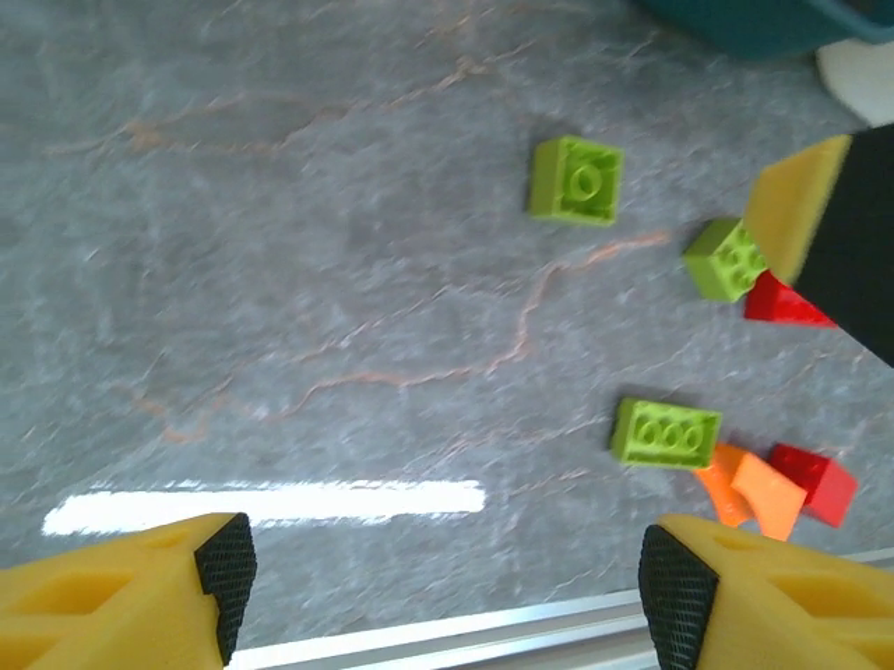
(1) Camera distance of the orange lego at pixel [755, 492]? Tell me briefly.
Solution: About 28.7 cm from the camera.
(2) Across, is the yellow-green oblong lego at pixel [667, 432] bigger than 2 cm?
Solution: Yes
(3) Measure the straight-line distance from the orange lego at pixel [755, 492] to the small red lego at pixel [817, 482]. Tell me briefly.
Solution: They're about 5.7 cm apart.
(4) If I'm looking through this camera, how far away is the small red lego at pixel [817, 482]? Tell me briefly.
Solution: About 31.3 cm.
